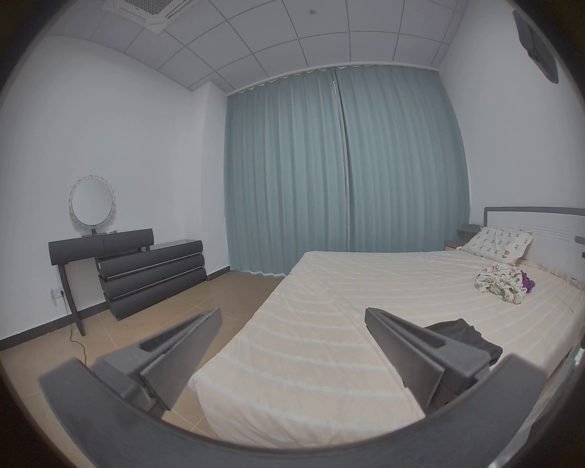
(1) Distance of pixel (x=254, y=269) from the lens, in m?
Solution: 2.224
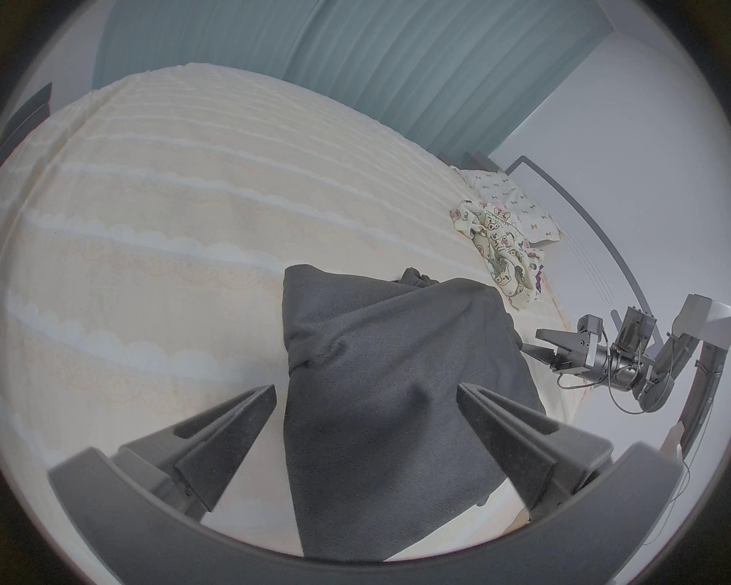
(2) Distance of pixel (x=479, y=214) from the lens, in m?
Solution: 0.397
